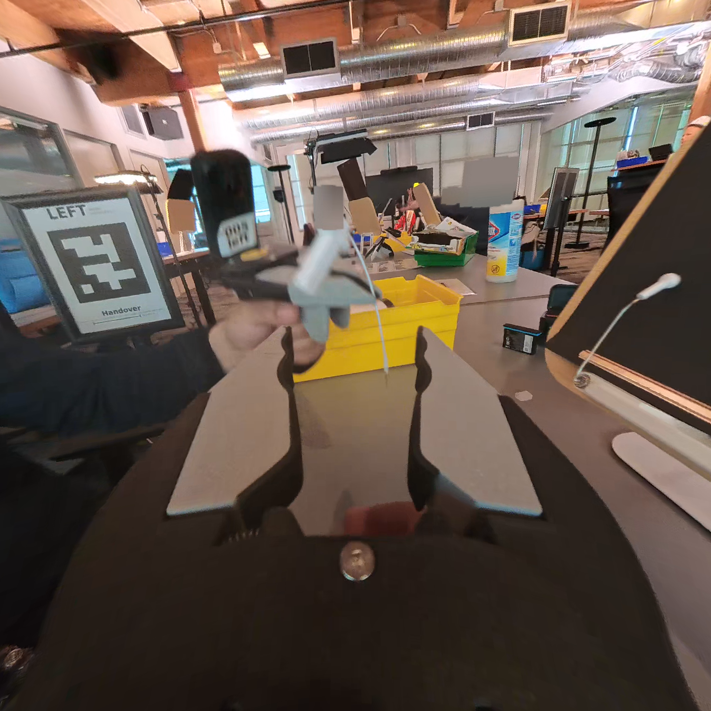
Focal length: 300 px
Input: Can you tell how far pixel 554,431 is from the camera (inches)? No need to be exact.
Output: Somewhere near 12 inches.
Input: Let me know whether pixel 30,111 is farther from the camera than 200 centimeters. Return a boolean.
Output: true
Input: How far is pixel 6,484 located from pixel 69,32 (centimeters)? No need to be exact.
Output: Somewhere around 600 centimeters.
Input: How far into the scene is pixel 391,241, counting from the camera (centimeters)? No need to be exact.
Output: That's 171 centimeters.
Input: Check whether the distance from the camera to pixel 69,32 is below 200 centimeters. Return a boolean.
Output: false
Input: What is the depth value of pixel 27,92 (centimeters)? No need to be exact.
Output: Somewhere near 331 centimeters.
